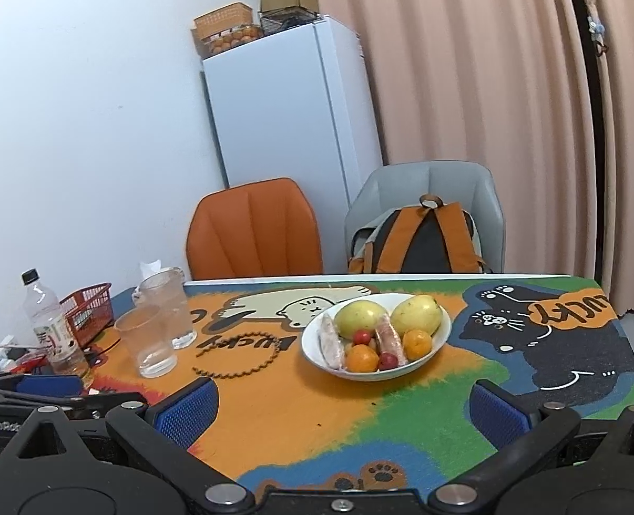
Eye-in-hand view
> Farther one, point (105, 206) or point (371, 134)?
It would be point (371, 134).
> Find out if point (266, 185) is farther than 60 cm from the camera
Yes or no?
yes
> Of point (97, 351) and point (332, 105), is the latter farther from the camera? Yes or no?
yes
> For this image, determine the depth of point (218, 442).
Looks like 41.8 cm.
> Quick one: depth of point (181, 297)?
Looks like 64.8 cm.
> Tell me how far it is between point (97, 351) and point (371, 134).
Somewhere around 131.6 cm.
